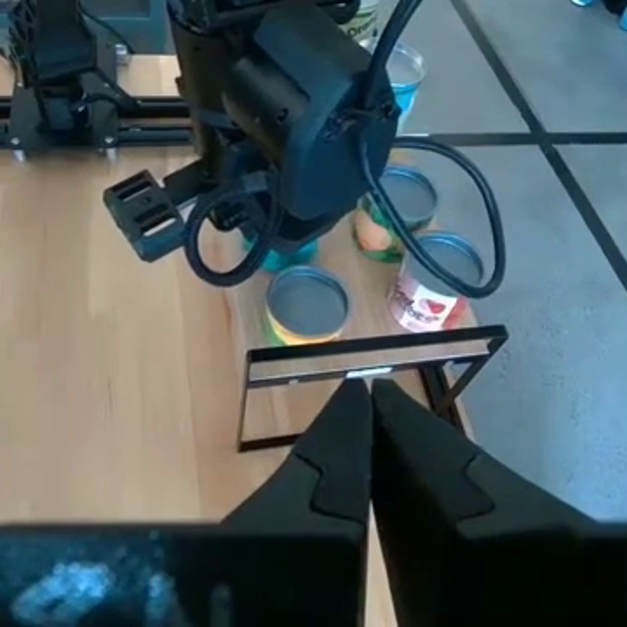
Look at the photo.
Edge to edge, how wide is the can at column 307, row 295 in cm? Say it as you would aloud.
six centimetres
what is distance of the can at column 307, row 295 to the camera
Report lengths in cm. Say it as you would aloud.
forty-two centimetres
